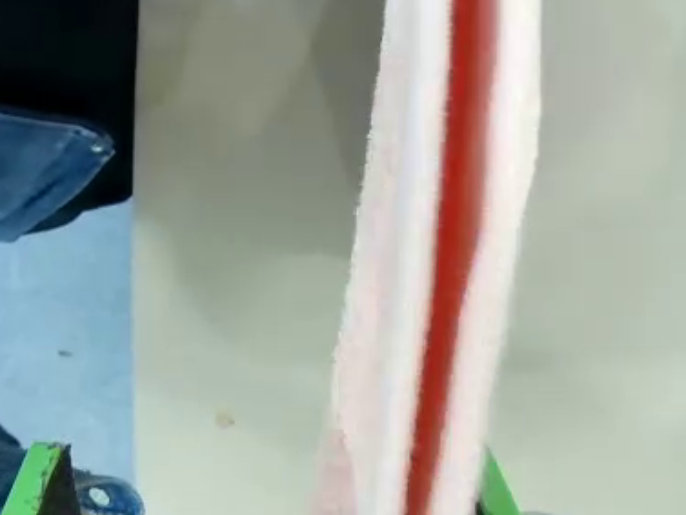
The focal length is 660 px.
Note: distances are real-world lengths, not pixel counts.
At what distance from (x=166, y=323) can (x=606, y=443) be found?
43.2 centimetres

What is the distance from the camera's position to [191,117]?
1.892ft

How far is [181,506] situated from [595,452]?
42.6 cm

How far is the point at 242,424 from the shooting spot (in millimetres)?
623

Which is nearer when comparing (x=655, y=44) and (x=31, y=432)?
(x=655, y=44)

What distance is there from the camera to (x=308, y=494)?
2.048 feet

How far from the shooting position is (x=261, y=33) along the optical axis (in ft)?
1.806

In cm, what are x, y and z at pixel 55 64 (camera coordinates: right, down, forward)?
(-22.4, -15.5, 47.2)

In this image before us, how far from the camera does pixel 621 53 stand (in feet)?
1.635

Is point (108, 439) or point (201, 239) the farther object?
point (108, 439)

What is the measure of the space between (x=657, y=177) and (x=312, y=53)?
1.018 feet

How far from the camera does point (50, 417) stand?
173.9 cm

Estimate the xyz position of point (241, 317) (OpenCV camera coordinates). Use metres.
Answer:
(-0.093, 0.055, 0.603)

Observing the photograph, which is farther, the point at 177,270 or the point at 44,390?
the point at 44,390

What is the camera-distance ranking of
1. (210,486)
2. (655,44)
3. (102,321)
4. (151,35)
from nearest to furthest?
(655,44), (151,35), (210,486), (102,321)

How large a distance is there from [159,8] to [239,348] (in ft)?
1.073

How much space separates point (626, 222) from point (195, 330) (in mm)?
402

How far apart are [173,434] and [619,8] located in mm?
577

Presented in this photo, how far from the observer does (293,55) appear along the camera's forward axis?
54.9cm

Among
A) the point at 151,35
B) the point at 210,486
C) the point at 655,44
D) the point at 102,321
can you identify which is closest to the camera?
the point at 655,44

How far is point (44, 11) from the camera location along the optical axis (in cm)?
44.6

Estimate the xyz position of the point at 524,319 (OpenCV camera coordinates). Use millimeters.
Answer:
(158, 52, 555)

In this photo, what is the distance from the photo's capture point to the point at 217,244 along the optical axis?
594mm
